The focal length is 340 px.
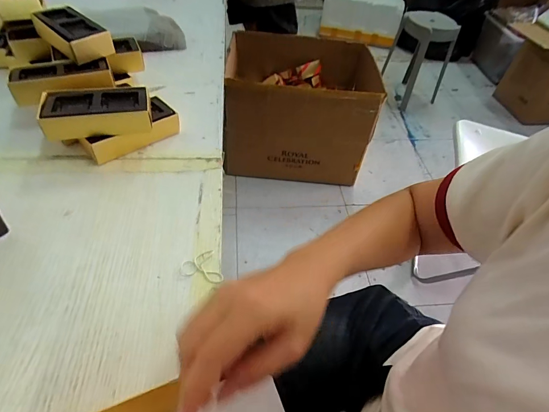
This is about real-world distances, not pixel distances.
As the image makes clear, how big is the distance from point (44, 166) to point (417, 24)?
1.80m

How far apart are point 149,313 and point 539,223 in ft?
1.01

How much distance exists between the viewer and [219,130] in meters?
0.48

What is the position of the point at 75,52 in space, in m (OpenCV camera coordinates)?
(-0.255, -0.198, 0.434)

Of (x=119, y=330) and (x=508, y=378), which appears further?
(x=119, y=330)

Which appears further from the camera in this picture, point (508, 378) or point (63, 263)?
point (63, 263)

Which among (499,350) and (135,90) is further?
(135,90)

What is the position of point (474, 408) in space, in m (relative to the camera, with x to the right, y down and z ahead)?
(0.131, 0.133, 0.223)

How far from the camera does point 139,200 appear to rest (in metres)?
0.39

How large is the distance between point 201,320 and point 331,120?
1.13 meters

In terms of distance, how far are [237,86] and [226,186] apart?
0.45 meters

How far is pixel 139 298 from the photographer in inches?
12.10

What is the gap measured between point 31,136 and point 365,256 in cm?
43.6

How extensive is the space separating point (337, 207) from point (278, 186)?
0.893 ft

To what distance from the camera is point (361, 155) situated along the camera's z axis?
1.39m

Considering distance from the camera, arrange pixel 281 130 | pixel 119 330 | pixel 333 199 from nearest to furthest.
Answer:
1. pixel 119 330
2. pixel 281 130
3. pixel 333 199

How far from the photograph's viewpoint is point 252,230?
1.27 m

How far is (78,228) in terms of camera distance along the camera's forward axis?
1.163 ft

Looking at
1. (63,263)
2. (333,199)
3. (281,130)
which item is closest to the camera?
(63,263)

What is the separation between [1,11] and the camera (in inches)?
18.02

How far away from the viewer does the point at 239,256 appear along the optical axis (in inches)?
45.92

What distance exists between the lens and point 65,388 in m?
0.26

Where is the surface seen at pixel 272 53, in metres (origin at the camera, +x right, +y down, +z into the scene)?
(-0.009, -0.645, 1.421)
